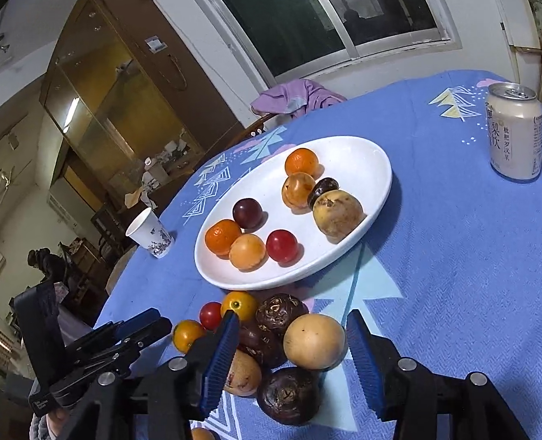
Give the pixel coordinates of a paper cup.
x=150, y=230
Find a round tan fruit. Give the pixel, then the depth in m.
x=315, y=341, 0.151 m
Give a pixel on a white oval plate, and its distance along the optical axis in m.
x=375, y=164, 0.261 m
